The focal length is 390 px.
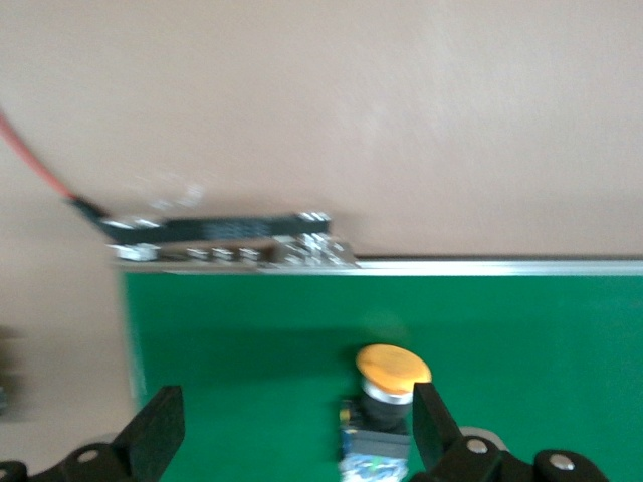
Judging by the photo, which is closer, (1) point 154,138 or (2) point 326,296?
(2) point 326,296

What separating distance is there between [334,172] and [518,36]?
0.152 m

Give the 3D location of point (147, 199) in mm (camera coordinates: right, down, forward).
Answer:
(-122, -32, 267)

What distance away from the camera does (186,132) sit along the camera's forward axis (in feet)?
0.848

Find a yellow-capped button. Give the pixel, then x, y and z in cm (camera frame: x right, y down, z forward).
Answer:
[387,403], at (3.6, 9.0, 22.1)

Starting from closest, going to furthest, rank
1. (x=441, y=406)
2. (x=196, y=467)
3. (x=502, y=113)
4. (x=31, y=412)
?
(x=441, y=406)
(x=196, y=467)
(x=502, y=113)
(x=31, y=412)

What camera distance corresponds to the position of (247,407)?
231mm

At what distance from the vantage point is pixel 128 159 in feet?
0.854

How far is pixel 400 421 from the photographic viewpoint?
228 mm

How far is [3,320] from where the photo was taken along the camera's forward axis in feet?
0.925

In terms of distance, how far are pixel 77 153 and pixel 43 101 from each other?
36 millimetres

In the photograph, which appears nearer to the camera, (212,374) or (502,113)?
(212,374)

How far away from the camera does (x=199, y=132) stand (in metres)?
0.259

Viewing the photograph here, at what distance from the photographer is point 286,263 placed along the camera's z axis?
22.2 cm

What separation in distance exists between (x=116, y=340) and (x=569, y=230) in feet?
1.152

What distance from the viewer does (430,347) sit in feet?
0.751

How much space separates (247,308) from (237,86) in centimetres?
14.4

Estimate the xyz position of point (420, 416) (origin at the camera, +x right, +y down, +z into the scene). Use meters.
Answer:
(0.034, 0.060, 0.137)
